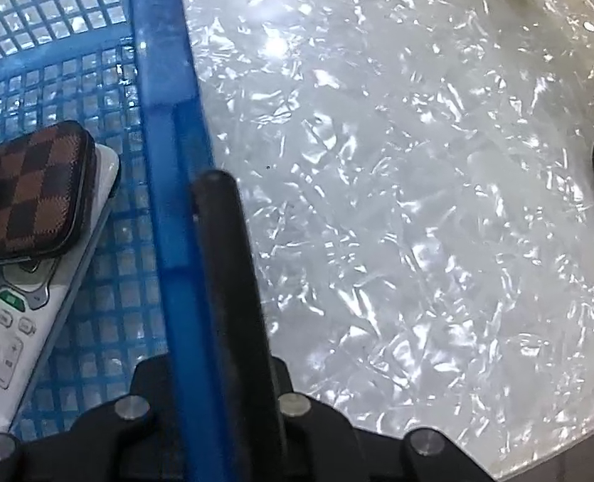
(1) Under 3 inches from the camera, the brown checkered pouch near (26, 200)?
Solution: No
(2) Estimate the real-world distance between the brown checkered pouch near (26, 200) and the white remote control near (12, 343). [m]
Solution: About 0.058 meters
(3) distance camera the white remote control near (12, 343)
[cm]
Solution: About 14.1 centimeters
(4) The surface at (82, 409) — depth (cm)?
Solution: About 16.3 centimeters
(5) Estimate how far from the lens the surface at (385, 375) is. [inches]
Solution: About 7.4 inches
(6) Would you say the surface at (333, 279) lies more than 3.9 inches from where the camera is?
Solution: Yes
